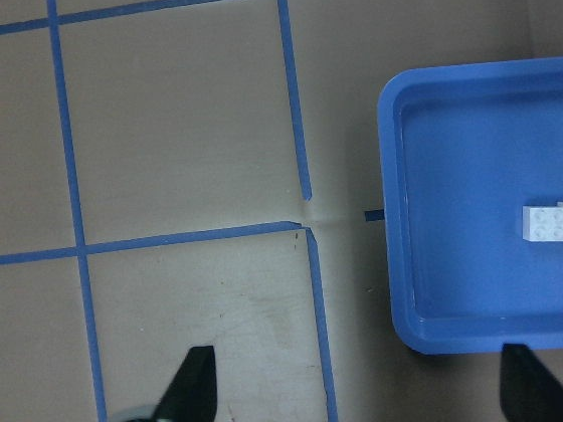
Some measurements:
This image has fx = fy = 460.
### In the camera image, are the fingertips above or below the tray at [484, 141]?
Below

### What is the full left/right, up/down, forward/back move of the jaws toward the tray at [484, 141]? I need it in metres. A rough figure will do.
Right 0.14 metres, up 0.07 metres and forward 0.31 metres

